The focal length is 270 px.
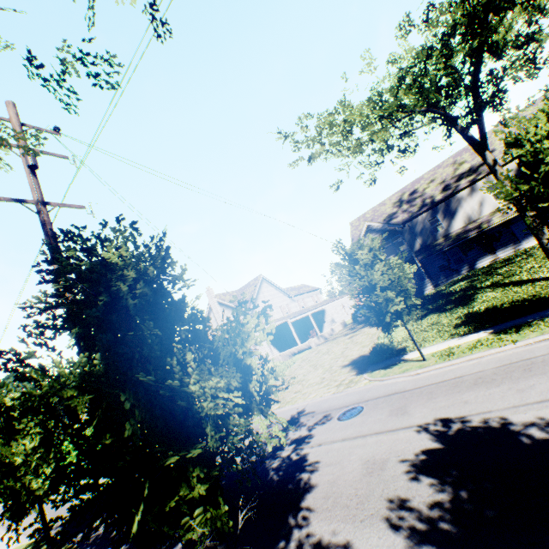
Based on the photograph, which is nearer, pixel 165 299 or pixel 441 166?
pixel 165 299

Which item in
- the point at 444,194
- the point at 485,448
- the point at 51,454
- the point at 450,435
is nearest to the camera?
the point at 485,448

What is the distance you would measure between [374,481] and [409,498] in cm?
104

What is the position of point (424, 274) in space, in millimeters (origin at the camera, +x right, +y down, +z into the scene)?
(14553, -42, 26688)

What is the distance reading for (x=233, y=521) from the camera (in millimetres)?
7168

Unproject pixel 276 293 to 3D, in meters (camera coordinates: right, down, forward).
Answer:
(0.32, 2.92, 41.50)

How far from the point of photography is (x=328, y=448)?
8586mm

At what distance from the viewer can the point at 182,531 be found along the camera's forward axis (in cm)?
316

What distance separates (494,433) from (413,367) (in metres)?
6.23

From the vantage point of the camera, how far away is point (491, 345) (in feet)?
33.6

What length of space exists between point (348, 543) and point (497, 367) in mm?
7047

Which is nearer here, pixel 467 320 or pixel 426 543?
pixel 426 543

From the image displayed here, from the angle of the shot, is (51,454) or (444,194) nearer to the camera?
(51,454)

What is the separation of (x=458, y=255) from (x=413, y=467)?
24607 millimetres

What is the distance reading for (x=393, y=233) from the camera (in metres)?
27.0

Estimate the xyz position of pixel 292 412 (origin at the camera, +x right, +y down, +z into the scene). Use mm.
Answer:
(900, 7049, 14055)

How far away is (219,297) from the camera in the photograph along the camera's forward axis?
126ft

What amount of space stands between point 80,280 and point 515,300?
17793 millimetres

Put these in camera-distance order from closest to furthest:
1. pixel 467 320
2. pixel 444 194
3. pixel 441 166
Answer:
pixel 467 320
pixel 444 194
pixel 441 166

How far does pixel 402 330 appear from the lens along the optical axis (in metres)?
18.5

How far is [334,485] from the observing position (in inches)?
262

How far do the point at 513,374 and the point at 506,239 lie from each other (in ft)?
67.9

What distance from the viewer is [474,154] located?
26.1 m
